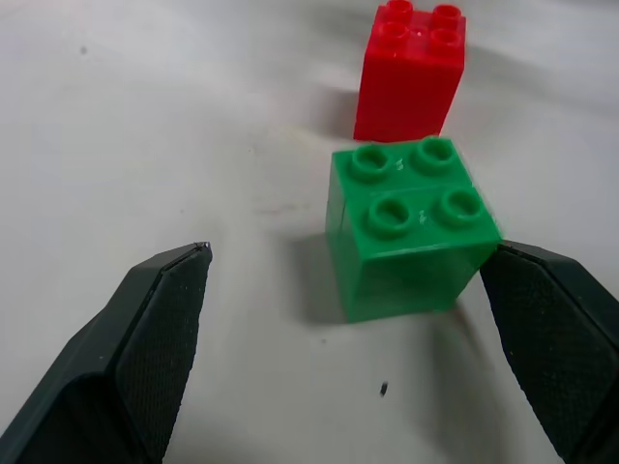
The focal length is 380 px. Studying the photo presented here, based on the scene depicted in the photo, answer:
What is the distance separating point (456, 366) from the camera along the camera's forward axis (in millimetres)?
97

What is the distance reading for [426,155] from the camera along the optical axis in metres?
0.093

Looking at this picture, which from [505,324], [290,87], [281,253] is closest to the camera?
[505,324]

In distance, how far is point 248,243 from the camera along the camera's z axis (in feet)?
0.391

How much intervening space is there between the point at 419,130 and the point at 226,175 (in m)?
0.070

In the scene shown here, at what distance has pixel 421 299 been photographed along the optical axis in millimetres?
97

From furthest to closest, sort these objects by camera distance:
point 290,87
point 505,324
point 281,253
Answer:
1. point 290,87
2. point 281,253
3. point 505,324

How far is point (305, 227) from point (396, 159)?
3.9cm

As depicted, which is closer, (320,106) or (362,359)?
(362,359)

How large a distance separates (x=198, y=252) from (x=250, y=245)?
0.029 metres

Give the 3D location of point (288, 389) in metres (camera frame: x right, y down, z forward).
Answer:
(-0.005, 0.039, 0.094)

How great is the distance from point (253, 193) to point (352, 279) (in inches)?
2.17

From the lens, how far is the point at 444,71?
0.389 feet

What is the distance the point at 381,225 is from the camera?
0.081 m

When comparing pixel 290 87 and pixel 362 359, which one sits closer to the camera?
pixel 362 359

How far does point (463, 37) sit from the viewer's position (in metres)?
0.122

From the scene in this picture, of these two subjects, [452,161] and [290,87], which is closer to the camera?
[452,161]

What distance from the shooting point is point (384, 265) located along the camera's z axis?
84mm

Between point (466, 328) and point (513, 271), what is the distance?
0.088ft

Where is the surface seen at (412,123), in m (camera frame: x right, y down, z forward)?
(0.036, -0.039, 0.135)

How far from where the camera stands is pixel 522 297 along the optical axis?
0.079 metres

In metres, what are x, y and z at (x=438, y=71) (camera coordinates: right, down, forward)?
(0.040, -0.051, 0.119)

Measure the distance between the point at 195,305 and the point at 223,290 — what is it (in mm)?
23
